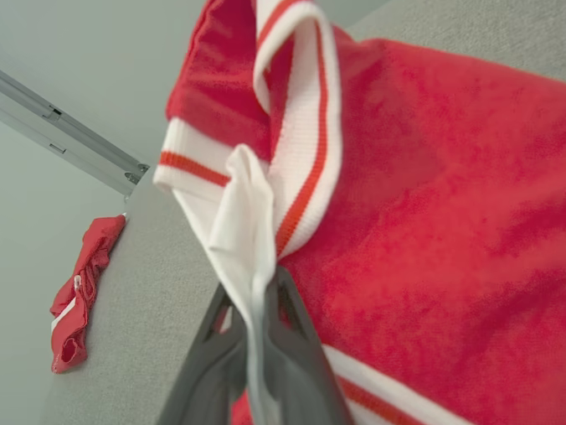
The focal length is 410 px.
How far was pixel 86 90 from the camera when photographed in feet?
3.148

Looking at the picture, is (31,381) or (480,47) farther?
(31,381)

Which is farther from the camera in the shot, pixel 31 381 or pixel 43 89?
pixel 43 89

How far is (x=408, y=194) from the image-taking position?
15.5cm

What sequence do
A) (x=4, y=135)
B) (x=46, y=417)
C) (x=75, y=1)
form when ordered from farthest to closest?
(x=4, y=135), (x=75, y=1), (x=46, y=417)

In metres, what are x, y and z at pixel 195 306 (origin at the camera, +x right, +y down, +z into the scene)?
(-0.073, 0.078, 0.336)

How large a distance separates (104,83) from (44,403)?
0.708m

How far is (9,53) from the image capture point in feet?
2.908

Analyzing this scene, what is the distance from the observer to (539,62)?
9.30 inches

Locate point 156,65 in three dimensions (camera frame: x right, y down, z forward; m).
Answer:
(-0.266, -0.309, 0.876)

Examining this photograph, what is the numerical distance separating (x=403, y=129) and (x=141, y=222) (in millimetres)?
439

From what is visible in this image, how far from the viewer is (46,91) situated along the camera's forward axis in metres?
0.976

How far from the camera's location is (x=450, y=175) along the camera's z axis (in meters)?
0.159

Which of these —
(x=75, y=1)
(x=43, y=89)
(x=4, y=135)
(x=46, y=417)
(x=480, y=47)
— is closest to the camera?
(x=480, y=47)

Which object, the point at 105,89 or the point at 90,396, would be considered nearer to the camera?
the point at 90,396

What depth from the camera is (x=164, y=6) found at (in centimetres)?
75.8

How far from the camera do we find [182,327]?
1.105 ft

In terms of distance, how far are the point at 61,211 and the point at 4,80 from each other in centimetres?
33.8

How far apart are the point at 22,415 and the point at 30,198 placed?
0.468 meters

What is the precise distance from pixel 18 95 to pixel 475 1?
3.311ft

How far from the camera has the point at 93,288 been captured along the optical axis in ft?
1.748

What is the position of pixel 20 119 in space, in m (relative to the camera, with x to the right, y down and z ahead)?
(-0.614, -0.220, 0.927)

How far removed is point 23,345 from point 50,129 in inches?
20.32
